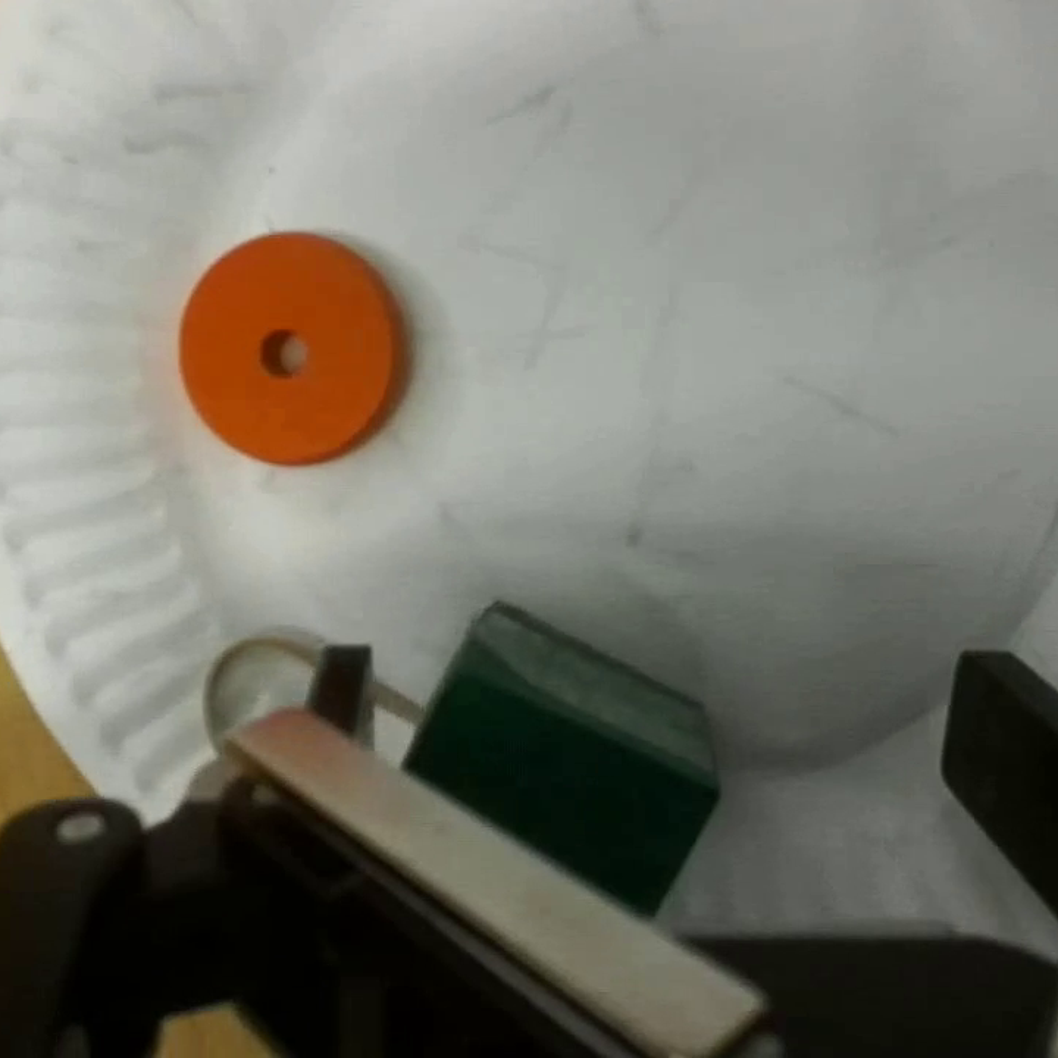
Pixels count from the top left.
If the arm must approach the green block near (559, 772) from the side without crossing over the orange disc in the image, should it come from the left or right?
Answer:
right
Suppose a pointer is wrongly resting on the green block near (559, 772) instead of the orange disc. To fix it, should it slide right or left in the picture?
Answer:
left
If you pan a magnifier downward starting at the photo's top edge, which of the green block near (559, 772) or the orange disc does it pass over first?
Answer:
the orange disc
